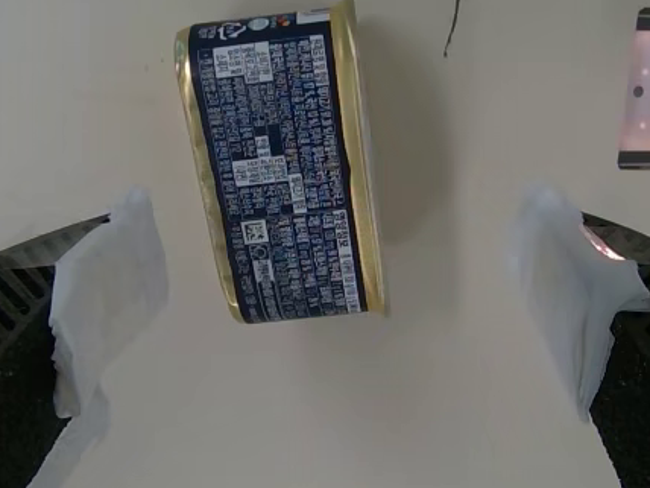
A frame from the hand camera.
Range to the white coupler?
I don't see any white coupler in this image.
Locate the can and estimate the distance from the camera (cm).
(280, 171), 17.0 centimetres
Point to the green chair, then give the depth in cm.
I don't see a green chair.
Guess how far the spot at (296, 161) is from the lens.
Relative to the camera, the spot at (296, 161) sits at a depth of 16.9 centimetres.
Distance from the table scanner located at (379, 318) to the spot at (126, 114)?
No table scanner in view, so I can't say.
